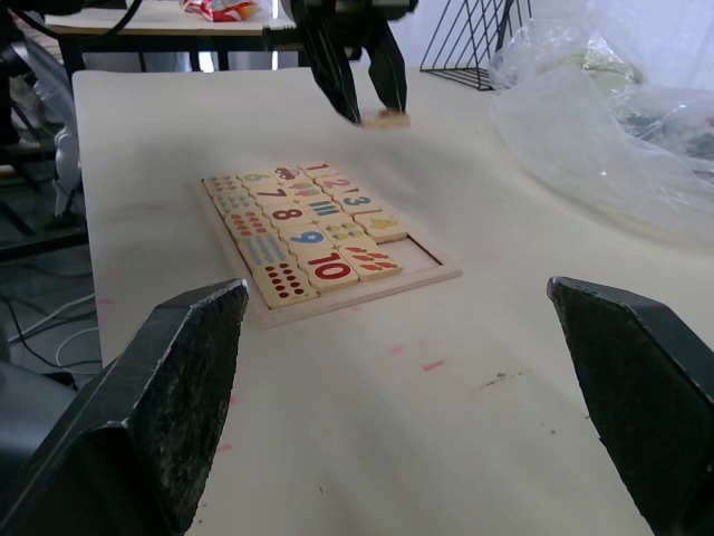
Check if point (x=180, y=474) is closer to camera than point (x=505, y=279). Reply YES or NO.
YES

distance from camera to point (x=137, y=371)?
62 mm

Please verify whether the lens is less than 900 mm from point (x=694, y=155). Reply YES or NO.
YES

Now determine: point (x=116, y=192) or point (x=683, y=515), which is farther from the camera?
point (x=116, y=192)

distance point (x=505, y=279) and point (x=694, y=155)
298 mm

Give me the depth of point (x=415, y=193).
368 mm

